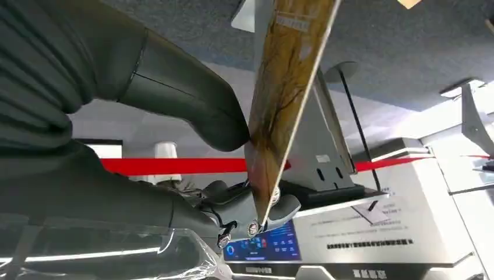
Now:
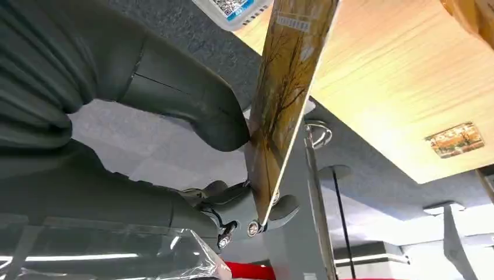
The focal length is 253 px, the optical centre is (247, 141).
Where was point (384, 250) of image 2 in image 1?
[404, 145]
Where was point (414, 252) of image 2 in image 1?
[435, 142]
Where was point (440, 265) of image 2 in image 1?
[460, 148]
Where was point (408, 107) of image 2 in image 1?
out of view
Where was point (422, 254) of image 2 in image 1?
[441, 141]
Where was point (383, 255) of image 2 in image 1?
[402, 150]
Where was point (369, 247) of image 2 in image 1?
[387, 146]
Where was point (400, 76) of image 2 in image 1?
out of view
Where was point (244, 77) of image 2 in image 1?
out of view
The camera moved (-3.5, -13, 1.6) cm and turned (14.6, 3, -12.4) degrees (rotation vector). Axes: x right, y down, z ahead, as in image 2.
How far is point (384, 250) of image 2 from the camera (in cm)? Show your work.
Match in image 1: (404, 145)
Lens distortion: small
With the camera's turn undone = (404, 145) rotated by (-14.6, -3, 12.4) degrees = (382, 243)
Disparity in y = 243 - 250 = -7 px, too small to triangulate
Depth by eye ~ 442.4 cm
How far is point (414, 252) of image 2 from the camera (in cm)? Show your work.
Match in image 1: (435, 142)
Lens distortion: small
With the camera's turn undone = (435, 142) rotated by (-14.6, -3, 12.4) degrees = (413, 247)
Disparity in y = 247 - 252 = -5 px, too small to triangulate
Depth by eye ~ 478.7 cm
